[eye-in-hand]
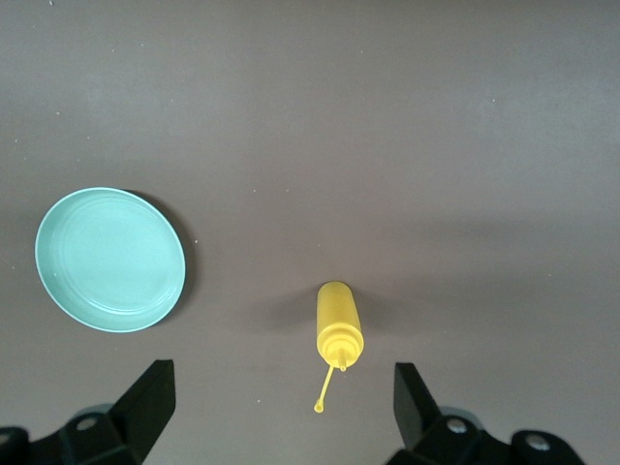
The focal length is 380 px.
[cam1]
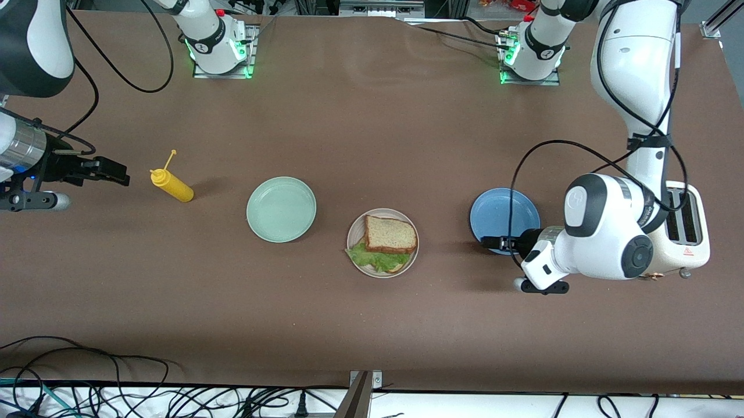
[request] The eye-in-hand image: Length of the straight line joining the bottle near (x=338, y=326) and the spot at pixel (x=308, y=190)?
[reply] 18.5cm
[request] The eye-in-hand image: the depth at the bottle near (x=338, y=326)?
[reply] 38.3cm
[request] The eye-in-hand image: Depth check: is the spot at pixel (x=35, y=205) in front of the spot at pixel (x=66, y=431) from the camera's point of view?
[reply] no
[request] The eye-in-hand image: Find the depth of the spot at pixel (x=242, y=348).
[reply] 53.8cm
